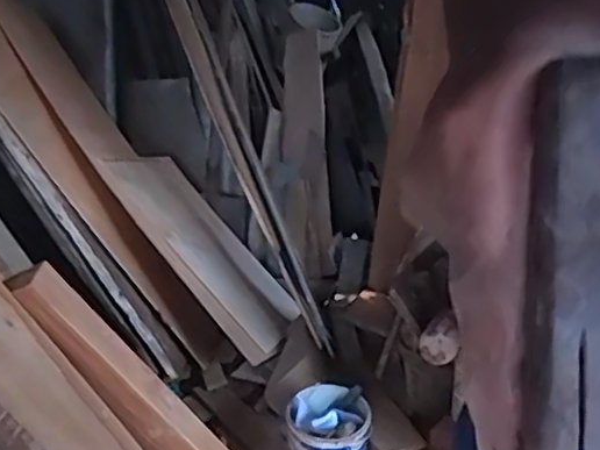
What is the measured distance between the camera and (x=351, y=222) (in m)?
2.568

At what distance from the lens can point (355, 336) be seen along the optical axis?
78.44 inches

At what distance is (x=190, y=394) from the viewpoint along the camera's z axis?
6.585 ft

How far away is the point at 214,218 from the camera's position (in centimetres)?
236.1

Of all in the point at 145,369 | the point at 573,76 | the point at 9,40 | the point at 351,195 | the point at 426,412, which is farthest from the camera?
the point at 351,195

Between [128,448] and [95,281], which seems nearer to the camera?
[128,448]

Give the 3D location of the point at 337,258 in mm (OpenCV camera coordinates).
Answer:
(128, 118, 2417)

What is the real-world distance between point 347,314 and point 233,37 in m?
0.949

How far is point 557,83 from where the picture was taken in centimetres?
17.5

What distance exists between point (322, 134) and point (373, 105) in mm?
256

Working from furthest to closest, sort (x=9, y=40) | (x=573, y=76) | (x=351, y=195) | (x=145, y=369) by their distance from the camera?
(x=351, y=195) > (x=9, y=40) > (x=145, y=369) > (x=573, y=76)

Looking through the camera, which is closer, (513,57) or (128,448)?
(513,57)

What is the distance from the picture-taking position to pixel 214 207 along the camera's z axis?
2367mm

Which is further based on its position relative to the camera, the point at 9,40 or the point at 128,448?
the point at 9,40

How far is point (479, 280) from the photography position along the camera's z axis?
180 mm

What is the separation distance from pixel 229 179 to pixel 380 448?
110.1 cm

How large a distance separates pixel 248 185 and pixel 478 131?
1872mm

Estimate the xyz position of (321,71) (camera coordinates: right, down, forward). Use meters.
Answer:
(0.075, -0.519, 2.557)

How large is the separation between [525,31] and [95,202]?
1.953 meters

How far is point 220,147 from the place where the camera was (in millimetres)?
2446

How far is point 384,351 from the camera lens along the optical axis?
1.873 metres

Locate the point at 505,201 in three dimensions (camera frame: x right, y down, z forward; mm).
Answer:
(51, -5, 180)

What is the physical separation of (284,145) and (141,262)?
2.265 ft
